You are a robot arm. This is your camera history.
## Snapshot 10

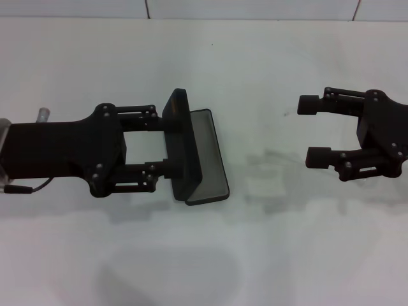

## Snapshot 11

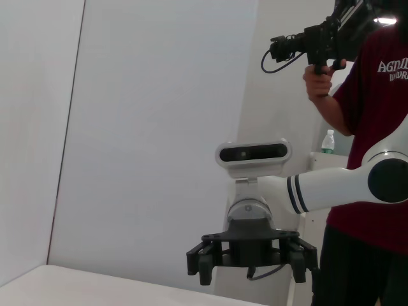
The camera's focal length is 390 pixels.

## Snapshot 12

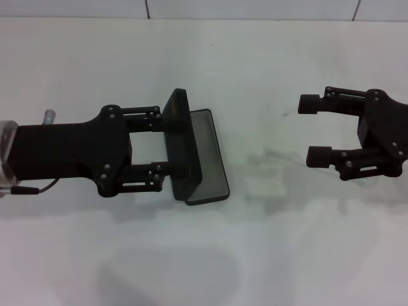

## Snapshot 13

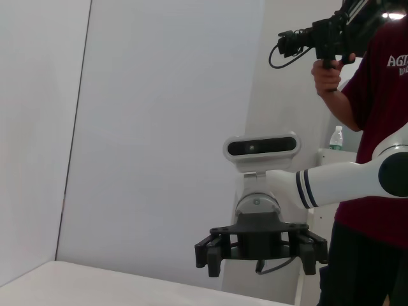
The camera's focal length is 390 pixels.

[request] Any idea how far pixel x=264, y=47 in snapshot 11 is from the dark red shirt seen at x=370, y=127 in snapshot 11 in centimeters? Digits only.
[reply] 109.1
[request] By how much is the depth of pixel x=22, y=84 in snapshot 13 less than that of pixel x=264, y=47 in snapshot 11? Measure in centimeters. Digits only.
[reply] 132.8
